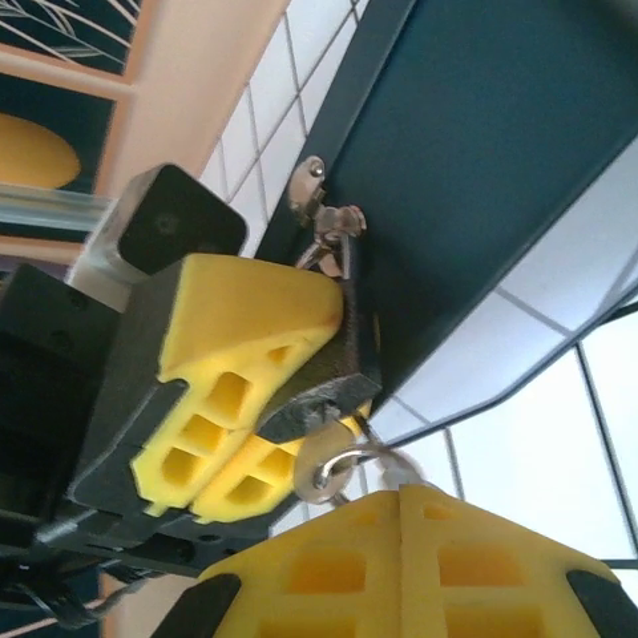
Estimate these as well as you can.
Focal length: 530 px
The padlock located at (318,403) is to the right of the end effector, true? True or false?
False.
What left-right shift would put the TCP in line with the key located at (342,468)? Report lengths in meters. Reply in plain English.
The lateral shift required before the jaws line up with the key located at (342,468) is 0.011 m to the left.
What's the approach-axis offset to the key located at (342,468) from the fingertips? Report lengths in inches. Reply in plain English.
Counting only the direction the gripper points, the key located at (342,468) is ahead of the jaw tips by 0.5 in.
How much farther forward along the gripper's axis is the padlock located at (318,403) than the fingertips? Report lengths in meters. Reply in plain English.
Along where the gripper points, the separation between its tips and the padlock located at (318,403) is 0.023 m.
